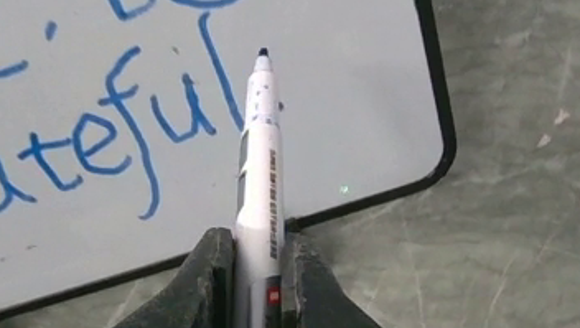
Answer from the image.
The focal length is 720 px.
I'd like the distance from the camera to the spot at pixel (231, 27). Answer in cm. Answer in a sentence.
From where the picture was taken, the spot at pixel (231, 27) is about 24.9 centimetres away.

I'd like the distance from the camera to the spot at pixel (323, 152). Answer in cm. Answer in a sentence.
From where the picture was taken, the spot at pixel (323, 152) is about 28.4 centimetres away.

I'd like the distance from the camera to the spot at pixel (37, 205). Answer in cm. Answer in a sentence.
From where the picture was taken, the spot at pixel (37, 205) is about 28.1 centimetres away.

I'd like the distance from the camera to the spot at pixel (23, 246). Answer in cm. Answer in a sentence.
From where the picture was taken, the spot at pixel (23, 246) is about 29.2 centimetres away.

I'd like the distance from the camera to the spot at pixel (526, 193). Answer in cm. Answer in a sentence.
From where the picture was taken, the spot at pixel (526, 193) is about 32.3 centimetres away.

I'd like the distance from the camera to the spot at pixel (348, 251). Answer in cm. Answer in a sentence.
From where the picture was taken, the spot at pixel (348, 251) is about 32.4 centimetres away.

